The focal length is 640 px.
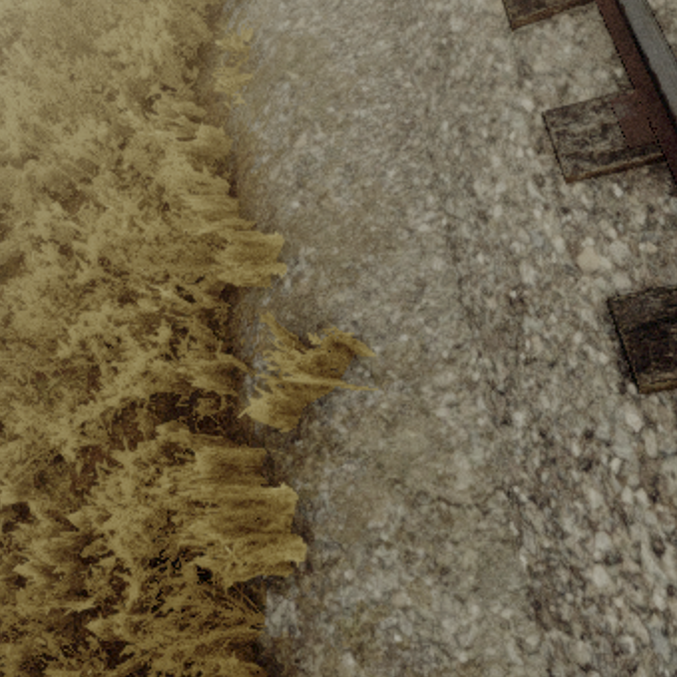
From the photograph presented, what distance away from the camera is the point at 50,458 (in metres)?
4.12

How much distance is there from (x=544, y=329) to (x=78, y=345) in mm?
3004

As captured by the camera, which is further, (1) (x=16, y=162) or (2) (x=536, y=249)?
(1) (x=16, y=162)

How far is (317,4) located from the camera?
429 centimetres

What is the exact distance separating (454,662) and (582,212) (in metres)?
2.02

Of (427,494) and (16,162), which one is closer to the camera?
(427,494)

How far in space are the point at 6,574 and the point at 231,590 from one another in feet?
5.15

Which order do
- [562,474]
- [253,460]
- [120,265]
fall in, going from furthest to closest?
1. [120,265]
2. [253,460]
3. [562,474]

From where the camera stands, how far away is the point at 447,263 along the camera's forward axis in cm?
337

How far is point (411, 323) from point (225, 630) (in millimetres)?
1776

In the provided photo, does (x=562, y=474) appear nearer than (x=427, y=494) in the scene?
Yes

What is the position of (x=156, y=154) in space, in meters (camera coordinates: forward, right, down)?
(4.60, -1.39, -1.40)

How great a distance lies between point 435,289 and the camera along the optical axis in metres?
3.34

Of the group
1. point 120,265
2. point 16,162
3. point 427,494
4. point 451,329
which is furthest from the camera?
point 16,162

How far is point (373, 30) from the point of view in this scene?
160 inches

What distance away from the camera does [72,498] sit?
4096mm

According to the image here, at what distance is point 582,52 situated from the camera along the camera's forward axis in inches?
134

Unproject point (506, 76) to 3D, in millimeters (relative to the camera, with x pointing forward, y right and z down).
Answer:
(3490, 866, -1397)

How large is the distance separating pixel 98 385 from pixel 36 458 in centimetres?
63

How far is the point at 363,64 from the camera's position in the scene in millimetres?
3993

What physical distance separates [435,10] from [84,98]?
116 inches

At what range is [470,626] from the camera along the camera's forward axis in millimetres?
2787

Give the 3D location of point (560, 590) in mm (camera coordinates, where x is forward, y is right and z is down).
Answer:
(2704, 829, 968)
